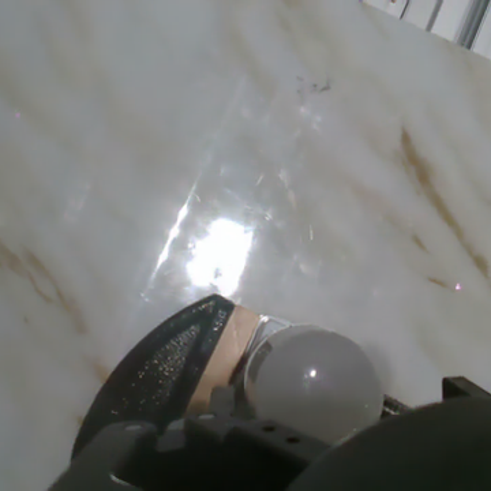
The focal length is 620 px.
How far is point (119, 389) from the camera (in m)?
0.314
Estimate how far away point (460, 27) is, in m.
0.374
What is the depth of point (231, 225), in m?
0.346
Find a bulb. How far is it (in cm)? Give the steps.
Pixel: (311, 381)
Edge pixels: (250, 358), (381, 405)
Apparent size = sqrt((381 - 250)^2 + (405 - 358)^2) = 139 px
Actual size ≈ 5.5 cm
Depth = focal length * actual size / apparent size = 620 * 5.5 / 139 = 24.5 cm
